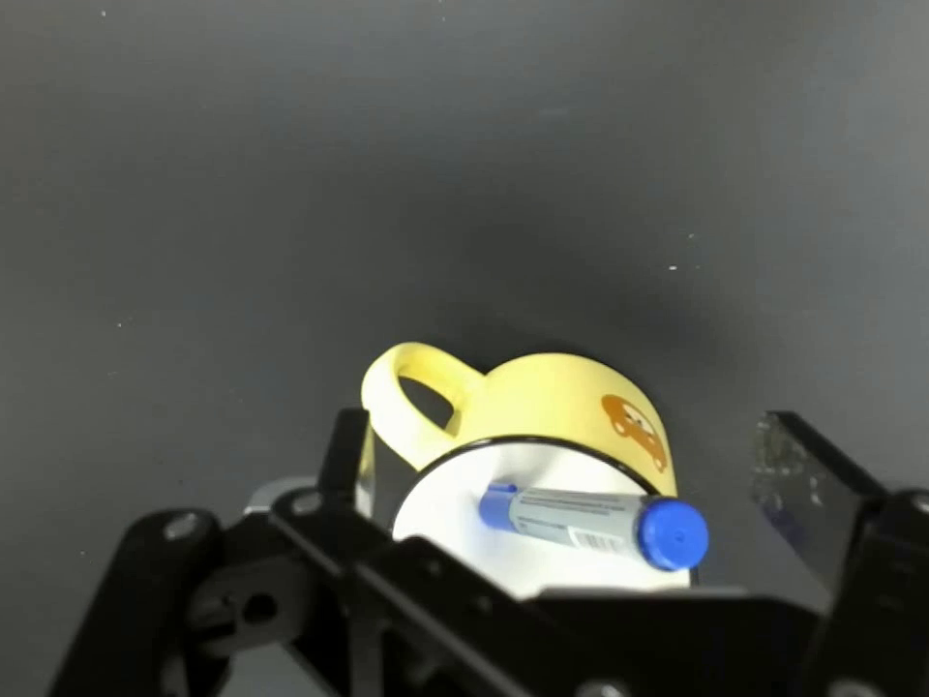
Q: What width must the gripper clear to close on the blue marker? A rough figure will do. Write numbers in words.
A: sixteen millimetres
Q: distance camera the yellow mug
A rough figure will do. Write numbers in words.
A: two hundred thirty-three millimetres
